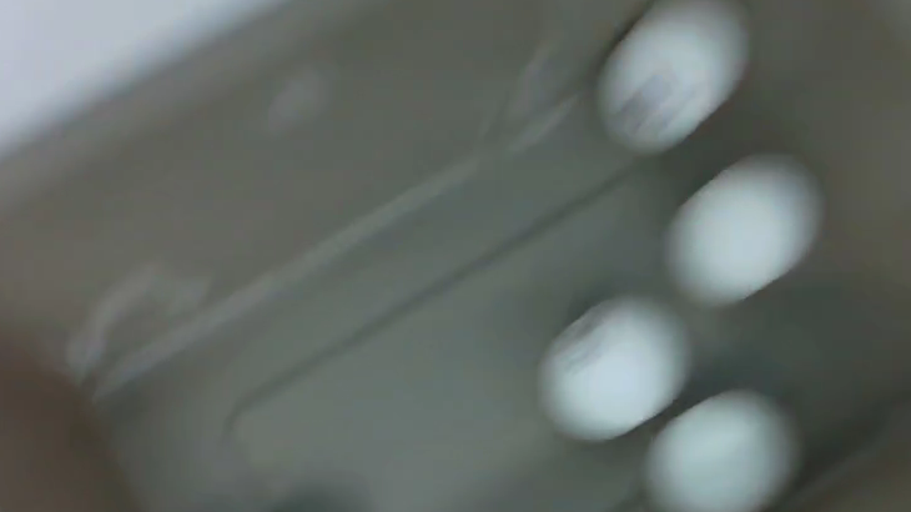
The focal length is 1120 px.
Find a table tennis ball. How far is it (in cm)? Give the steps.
Position in the image: (677, 61)
Edge pixels: (609, 132), (738, 4)
Size in pixels = √((738 − 609)² + (132 − 4)²) = 182 px
Real size ≈ 6.2 cm
Distance from the camera = focal length × real size / size in pixels = 1120 × 6.2 / 182 = 38.2 cm
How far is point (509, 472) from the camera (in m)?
0.39
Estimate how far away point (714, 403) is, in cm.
36.8
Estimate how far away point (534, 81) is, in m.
0.40
